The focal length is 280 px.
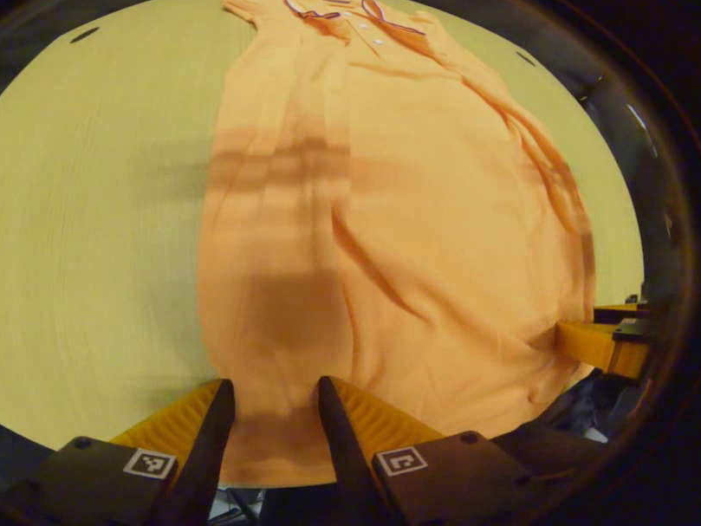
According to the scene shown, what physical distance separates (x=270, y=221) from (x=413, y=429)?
0.437ft

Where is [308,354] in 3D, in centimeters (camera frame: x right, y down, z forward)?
(-2.0, 5.6, 14.0)

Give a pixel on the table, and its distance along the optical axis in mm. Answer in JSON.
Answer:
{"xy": [68, 211], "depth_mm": 104}

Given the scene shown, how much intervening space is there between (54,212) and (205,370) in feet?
0.524

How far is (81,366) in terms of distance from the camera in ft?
0.306

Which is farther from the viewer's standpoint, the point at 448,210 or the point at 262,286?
the point at 448,210

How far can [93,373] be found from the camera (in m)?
0.096

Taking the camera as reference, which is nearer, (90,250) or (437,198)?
(90,250)

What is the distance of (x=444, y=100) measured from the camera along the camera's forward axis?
0.200 meters

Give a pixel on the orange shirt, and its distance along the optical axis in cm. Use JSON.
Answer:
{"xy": [397, 211], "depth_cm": 16.5}

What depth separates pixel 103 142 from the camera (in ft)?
0.387

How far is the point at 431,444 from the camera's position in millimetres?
72

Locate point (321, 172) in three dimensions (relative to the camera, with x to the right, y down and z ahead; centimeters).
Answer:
(-1.5, -6.0, 15.4)

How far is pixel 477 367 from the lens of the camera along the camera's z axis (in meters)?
0.170

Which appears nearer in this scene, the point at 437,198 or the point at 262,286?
the point at 262,286

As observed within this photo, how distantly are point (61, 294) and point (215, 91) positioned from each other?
192mm

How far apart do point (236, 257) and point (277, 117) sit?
0.358 ft

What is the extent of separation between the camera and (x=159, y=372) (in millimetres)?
112

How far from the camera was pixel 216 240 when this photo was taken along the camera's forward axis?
0.132m
